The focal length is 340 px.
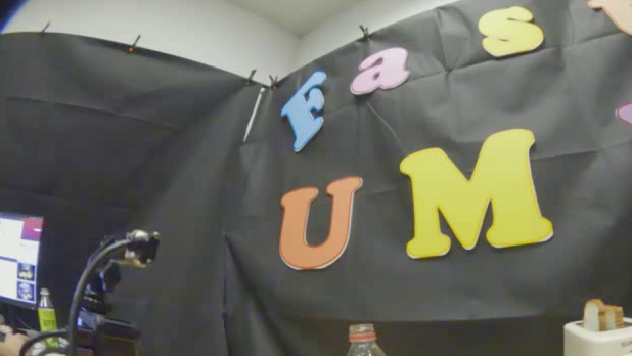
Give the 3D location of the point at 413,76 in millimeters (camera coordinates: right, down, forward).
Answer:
(273, -369, 980)

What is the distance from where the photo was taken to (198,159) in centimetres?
134.2

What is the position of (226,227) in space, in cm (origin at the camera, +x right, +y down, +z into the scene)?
(-33.5, 18.7, 121.7)

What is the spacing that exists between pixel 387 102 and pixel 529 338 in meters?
0.833

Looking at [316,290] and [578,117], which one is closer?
[578,117]

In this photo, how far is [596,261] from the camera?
0.472 m

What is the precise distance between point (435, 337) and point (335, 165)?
25.04 inches

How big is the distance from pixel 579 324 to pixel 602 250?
18.1 cm

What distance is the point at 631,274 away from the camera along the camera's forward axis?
1.353ft

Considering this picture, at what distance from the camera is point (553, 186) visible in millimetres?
590

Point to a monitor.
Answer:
(2, 255)

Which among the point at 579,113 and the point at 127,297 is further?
the point at 127,297

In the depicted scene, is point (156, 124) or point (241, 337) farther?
point (156, 124)

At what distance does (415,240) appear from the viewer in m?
0.771

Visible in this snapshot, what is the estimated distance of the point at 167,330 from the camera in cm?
99.5

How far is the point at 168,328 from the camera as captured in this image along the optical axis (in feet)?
3.275

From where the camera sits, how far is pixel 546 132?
640mm

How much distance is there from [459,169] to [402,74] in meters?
0.437
